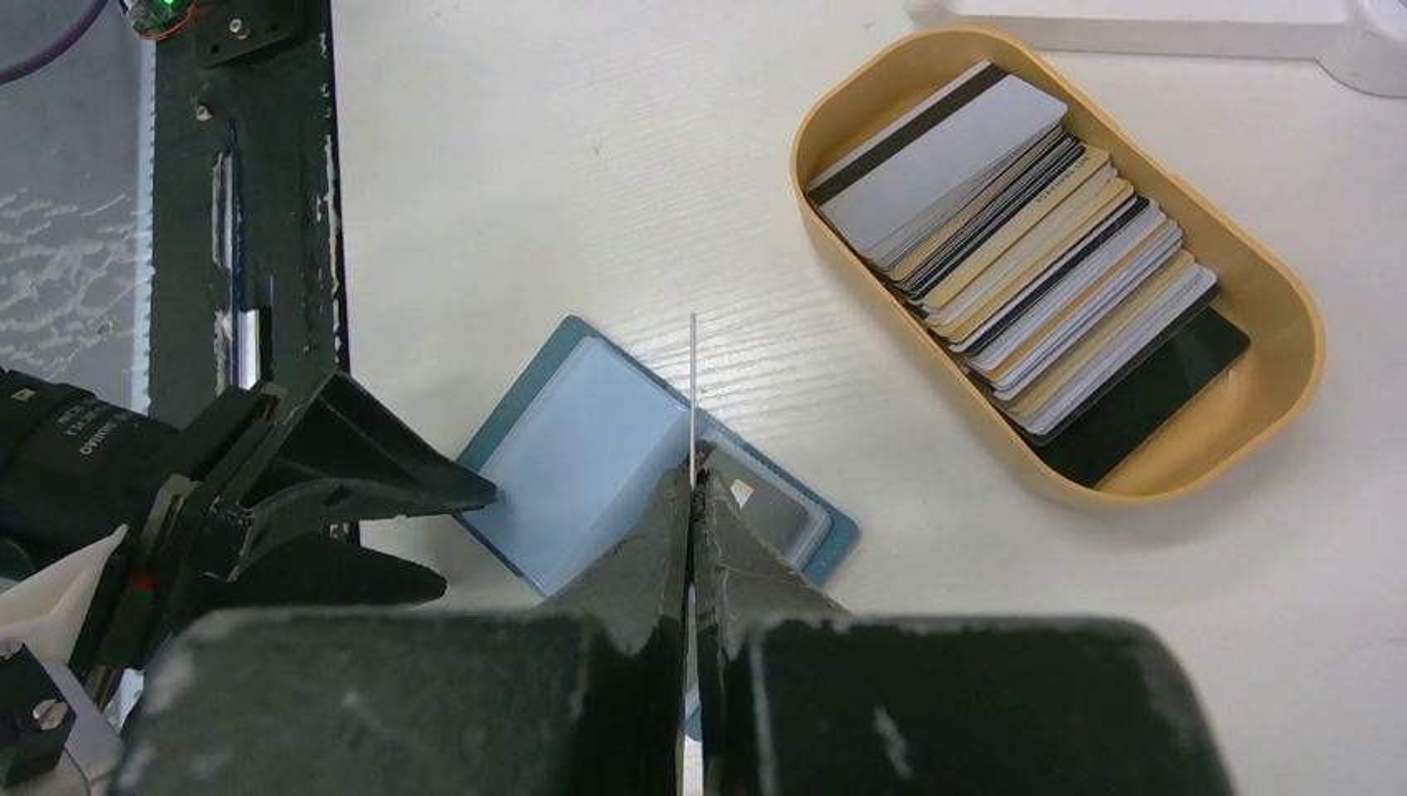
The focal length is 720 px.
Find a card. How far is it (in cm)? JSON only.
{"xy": [1180, 368], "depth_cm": 25.4}
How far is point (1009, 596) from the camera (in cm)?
26.3
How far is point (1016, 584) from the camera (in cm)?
26.3
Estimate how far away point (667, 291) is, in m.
0.322
